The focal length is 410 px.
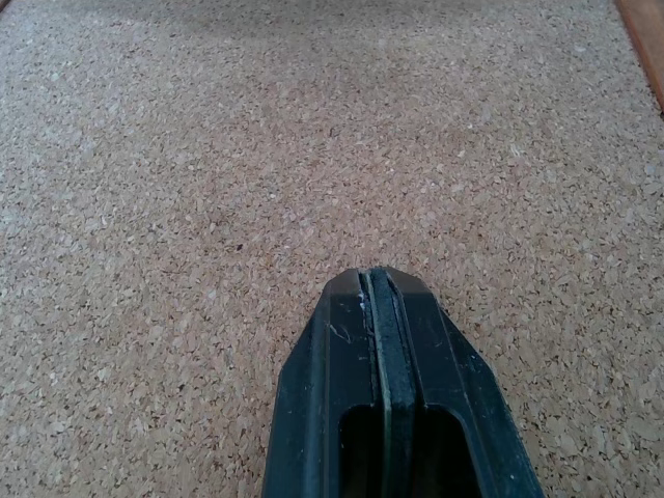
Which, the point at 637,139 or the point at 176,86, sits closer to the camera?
the point at 637,139

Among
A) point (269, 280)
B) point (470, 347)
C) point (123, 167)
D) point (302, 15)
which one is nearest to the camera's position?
point (470, 347)

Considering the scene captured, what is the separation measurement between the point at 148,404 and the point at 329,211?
2.70 inches

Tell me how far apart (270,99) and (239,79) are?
0.056 feet

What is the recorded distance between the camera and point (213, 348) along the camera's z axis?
0.336ft

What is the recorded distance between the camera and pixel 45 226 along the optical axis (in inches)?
4.89

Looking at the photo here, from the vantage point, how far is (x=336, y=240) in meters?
0.115

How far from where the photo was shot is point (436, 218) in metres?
0.117

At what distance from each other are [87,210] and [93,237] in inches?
0.44

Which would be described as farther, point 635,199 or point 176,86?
point 176,86

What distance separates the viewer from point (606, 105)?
133 millimetres

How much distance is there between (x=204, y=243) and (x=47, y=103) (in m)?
0.095

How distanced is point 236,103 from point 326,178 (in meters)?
0.048

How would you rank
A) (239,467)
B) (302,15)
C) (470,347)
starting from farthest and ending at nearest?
(302,15) > (239,467) > (470,347)

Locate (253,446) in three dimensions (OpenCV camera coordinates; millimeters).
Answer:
(-17, 44, 91)

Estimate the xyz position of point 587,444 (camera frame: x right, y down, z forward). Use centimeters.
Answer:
(5.5, 4.2, 8.7)

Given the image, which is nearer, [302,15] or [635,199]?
[635,199]

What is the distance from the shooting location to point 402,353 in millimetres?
66

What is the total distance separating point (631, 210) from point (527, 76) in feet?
0.195

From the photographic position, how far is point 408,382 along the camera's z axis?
6.2 cm

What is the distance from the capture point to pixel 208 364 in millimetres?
100

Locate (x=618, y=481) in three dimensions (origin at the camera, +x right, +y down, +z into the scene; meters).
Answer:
(0.059, 0.048, 0.083)

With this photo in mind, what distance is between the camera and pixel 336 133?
0.135 m
